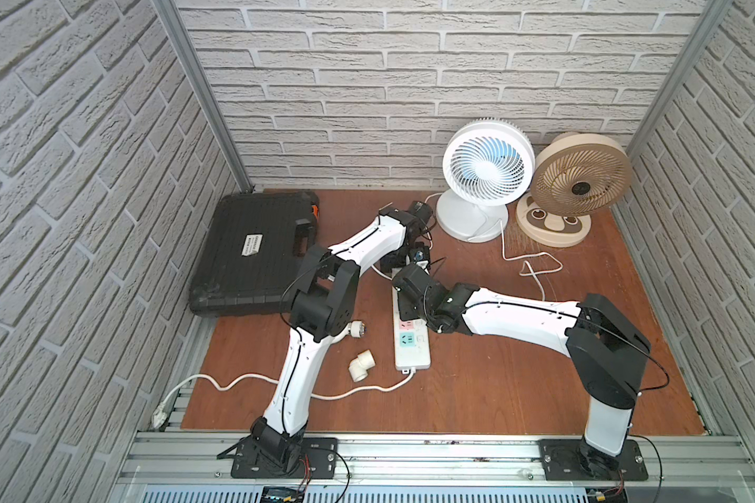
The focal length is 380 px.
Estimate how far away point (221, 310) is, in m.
0.912
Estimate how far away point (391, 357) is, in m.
0.880
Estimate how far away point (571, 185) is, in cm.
93.7
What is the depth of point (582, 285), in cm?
101.2
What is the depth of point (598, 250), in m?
1.091
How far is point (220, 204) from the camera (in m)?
1.082
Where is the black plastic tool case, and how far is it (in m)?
(256, 248), 0.985 m
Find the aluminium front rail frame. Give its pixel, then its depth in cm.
(415, 480), 73.9 cm
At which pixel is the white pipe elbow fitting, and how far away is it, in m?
(359, 367), 0.845 m
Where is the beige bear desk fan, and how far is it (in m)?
(576, 178), 0.923 m
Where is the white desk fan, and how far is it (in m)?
(487, 163), 0.908 m
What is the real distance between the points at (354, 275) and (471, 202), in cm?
49.5
